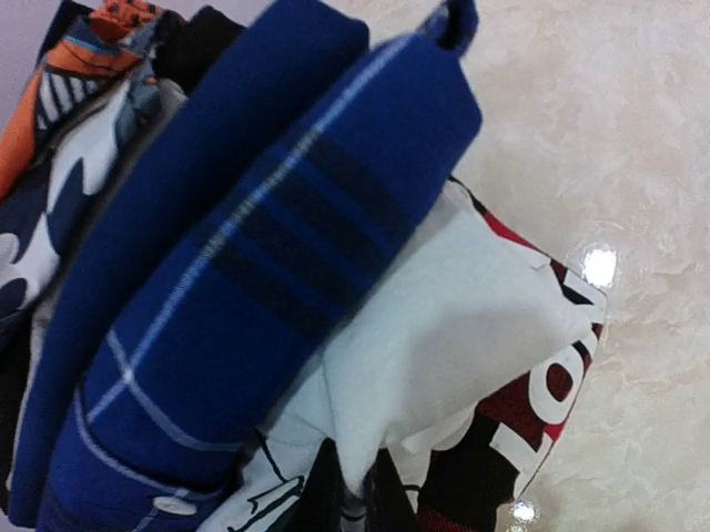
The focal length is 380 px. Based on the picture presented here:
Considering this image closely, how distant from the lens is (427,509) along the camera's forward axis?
0.361 feet

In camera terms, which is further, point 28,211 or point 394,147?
point 28,211

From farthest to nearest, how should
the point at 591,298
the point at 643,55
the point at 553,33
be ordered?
the point at 553,33 → the point at 643,55 → the point at 591,298

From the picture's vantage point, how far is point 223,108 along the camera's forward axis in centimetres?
9.1

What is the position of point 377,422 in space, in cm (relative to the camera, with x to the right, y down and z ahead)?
(0.6, 3.9, 8.5)

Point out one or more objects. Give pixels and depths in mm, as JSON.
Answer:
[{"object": "white printed T-shirt", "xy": [444, 333], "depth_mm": 96}]

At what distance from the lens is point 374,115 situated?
6.9cm

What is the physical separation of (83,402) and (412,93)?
0.351ft

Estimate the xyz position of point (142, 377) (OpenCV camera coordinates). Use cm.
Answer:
(-4.6, 2.6, 7.2)

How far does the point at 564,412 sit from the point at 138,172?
17.8cm

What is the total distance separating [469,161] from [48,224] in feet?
0.75

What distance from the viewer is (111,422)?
7.3 cm

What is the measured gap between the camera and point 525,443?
4.89 inches

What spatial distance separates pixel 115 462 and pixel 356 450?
6.1 centimetres

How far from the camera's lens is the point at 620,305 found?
17.3cm

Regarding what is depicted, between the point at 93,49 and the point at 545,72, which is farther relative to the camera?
the point at 545,72

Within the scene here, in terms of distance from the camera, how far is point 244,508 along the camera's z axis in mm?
94

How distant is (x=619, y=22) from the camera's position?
18.6cm
